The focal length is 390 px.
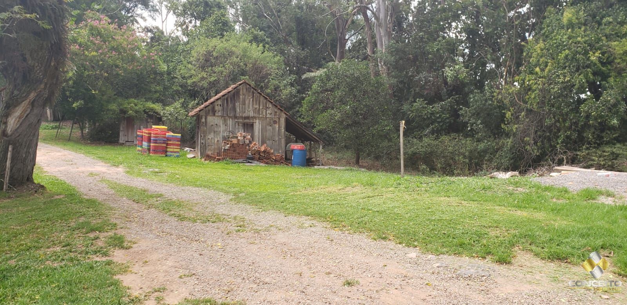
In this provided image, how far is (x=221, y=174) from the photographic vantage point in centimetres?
1424

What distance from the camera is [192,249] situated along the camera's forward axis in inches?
216

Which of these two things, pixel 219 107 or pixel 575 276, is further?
pixel 219 107

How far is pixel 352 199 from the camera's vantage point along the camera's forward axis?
29.8ft

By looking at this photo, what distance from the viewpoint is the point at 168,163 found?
57.1 ft

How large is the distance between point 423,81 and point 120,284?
24200 millimetres

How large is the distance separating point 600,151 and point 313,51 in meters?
25.6

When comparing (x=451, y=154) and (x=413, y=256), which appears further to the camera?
(x=451, y=154)

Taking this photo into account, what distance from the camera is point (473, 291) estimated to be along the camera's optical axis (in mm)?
4074

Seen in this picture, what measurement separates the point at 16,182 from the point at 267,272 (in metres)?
8.60

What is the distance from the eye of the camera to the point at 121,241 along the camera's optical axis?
5.77m

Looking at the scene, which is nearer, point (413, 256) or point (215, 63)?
point (413, 256)

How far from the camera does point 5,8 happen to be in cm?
916

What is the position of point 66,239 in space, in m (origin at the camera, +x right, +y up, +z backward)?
(-3.76, -1.32, -5.88)

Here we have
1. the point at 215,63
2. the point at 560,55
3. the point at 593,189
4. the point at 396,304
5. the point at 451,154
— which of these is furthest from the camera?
the point at 215,63

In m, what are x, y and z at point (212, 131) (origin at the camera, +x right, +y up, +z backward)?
(-5.12, 1.05, -19.62)

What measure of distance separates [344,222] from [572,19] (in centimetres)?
1798

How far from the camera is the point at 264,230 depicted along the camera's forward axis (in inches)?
257

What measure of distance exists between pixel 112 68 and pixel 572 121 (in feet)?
91.4

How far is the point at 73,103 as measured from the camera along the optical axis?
25344 millimetres

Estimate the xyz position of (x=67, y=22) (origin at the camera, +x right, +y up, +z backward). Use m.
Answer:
(-6.73, 3.55, -10.56)

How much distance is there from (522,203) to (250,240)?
573 centimetres

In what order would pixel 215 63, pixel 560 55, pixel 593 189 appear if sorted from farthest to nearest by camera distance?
pixel 215 63 → pixel 560 55 → pixel 593 189
